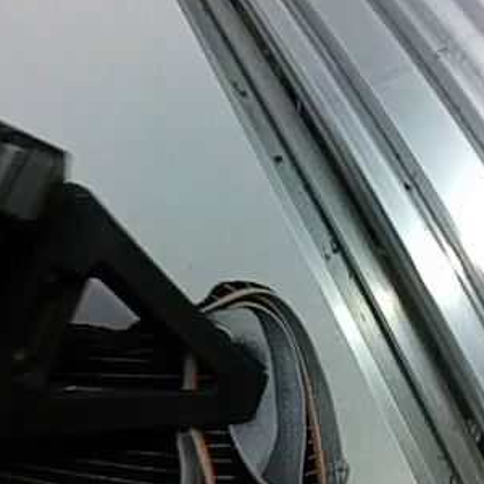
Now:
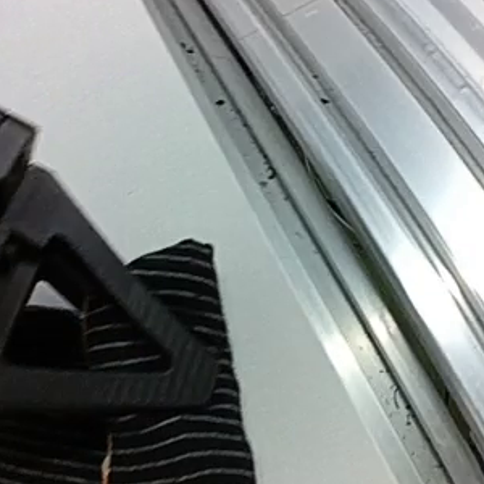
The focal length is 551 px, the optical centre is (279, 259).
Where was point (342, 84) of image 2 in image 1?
[433, 165]
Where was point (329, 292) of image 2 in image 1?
[403, 385]
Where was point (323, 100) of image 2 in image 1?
[411, 180]
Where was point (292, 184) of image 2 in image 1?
[369, 266]
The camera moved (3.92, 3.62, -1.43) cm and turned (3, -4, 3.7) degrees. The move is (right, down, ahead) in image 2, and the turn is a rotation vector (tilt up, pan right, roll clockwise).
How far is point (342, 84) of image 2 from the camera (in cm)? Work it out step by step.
Same point in image 1: (433, 165)
Lens distortion: too large to triangulate
Depth by eye ≈ 18.8 cm
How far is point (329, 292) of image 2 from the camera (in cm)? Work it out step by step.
Same point in image 1: (403, 385)
Lens distortion: small
Corrected for the turn = (403, 385) rotated by (-3, 4, -3.7) degrees = (455, 409)
Parallax in x = 455 - 329 = 126 px
Pixels from centre = 455 - 279 = 176 px
Depth = (focal length · move right - pixels from centre · move ahead) / parallax = (551 · 3.92 - 176 · (-1.43)) / 126 = (2159.92 - (-251.68)) / 126 = 2411.6 / 126 = 19.1 cm
